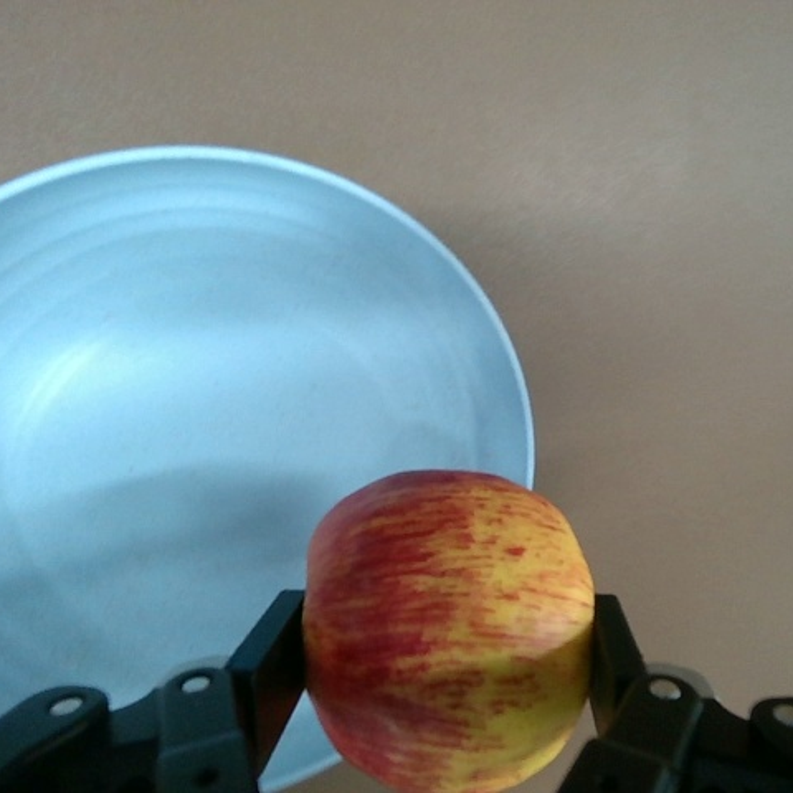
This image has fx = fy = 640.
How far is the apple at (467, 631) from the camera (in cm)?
13.2
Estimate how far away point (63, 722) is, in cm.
9.9
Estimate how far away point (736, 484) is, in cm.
32.7
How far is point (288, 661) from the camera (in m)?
0.139
